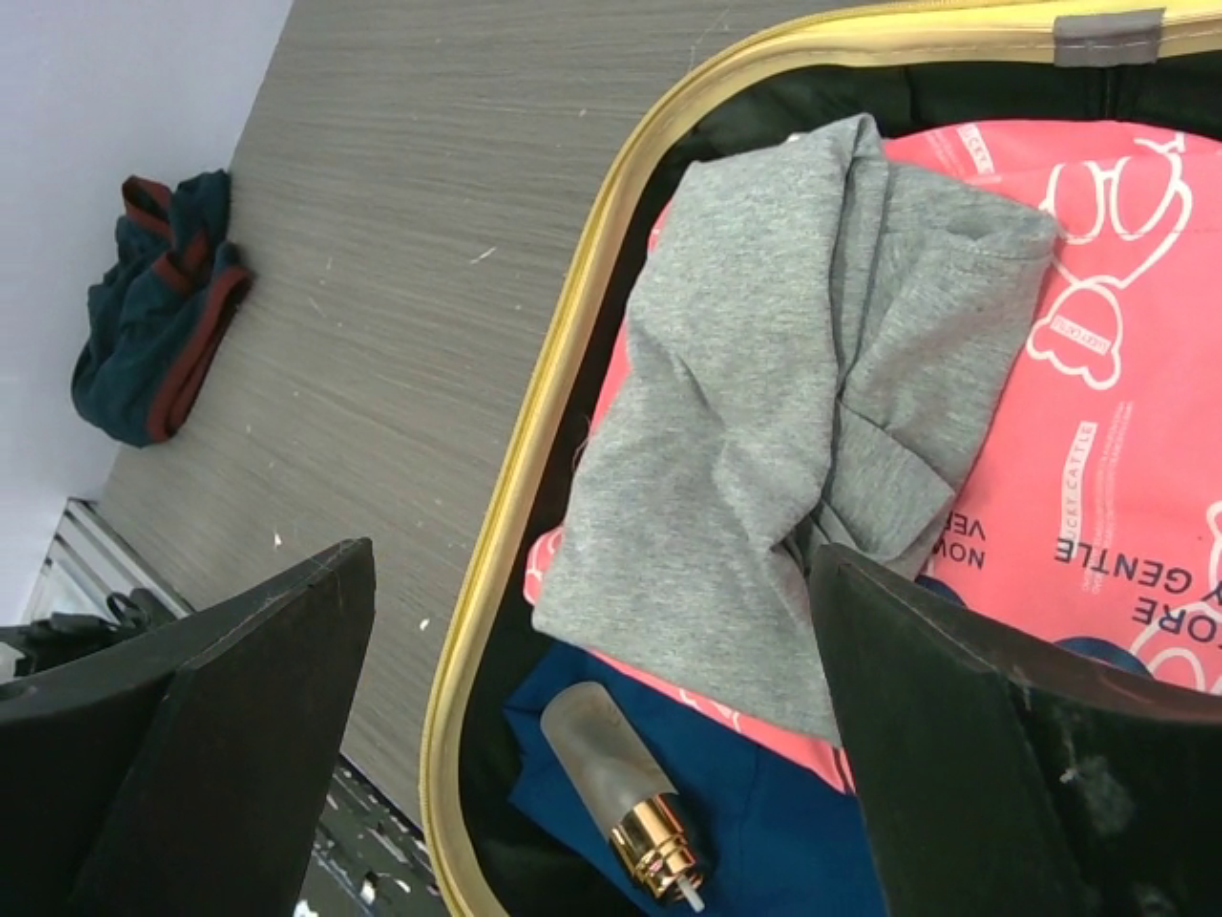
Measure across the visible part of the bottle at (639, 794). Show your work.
Real size: about 3.8 cm
Opposite edges: (596, 824), (667, 776)
Apparent size = sqrt((667 - 596)^2 + (824 - 776)^2) = 86 px
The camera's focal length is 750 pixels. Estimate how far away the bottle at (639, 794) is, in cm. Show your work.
Distance from the camera = focal length * real size / apparent size = 750 * 3.8 / 86 = 33.1 cm
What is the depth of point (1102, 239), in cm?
21.5
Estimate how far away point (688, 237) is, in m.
0.297
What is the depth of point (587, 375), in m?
0.368
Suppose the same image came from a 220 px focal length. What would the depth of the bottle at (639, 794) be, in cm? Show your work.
Distance from the camera = focal length * real size / apparent size = 220 * 3.8 / 86 = 9.7 cm
